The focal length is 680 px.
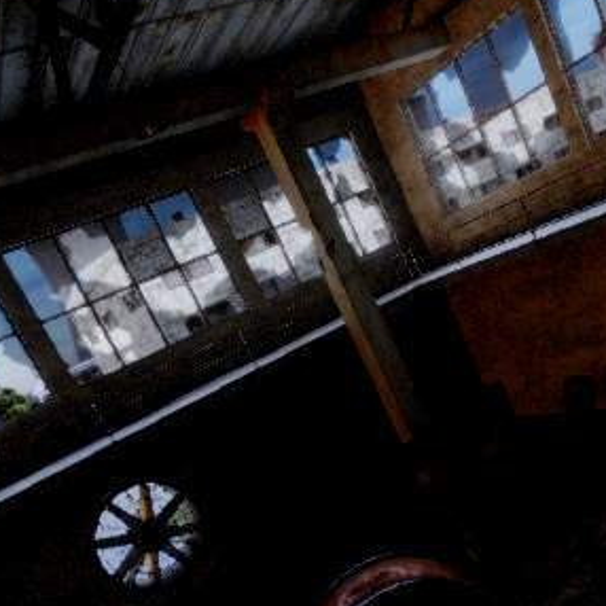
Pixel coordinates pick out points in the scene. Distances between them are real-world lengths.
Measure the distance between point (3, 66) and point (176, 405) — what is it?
5495 mm

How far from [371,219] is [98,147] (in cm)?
3416

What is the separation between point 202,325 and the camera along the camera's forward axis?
56.9 m

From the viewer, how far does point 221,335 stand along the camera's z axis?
13.9 m

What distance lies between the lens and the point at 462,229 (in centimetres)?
1533

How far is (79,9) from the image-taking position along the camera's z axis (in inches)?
428

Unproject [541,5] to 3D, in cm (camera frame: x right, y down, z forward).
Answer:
(404, -482, 1212)

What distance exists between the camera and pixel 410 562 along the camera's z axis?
253 inches

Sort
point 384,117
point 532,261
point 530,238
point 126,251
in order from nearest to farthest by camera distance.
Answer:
point 530,238 → point 532,261 → point 384,117 → point 126,251

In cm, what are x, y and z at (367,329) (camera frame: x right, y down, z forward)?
(115, 50, 1178)

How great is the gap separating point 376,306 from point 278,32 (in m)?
6.17

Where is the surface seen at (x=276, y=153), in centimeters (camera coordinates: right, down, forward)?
(-35, -232, 1190)

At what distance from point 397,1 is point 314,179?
197 inches

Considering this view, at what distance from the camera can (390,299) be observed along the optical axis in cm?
1281

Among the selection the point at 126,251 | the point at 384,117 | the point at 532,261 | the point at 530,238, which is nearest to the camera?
the point at 530,238

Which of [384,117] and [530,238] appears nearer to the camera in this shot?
[530,238]

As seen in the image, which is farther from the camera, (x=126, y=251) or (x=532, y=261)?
(x=126, y=251)

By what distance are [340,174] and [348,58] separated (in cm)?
3090

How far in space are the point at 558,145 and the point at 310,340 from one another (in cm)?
4639

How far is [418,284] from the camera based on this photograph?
13.1m

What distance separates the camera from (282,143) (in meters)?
11.8

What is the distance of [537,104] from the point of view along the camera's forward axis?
52180 millimetres
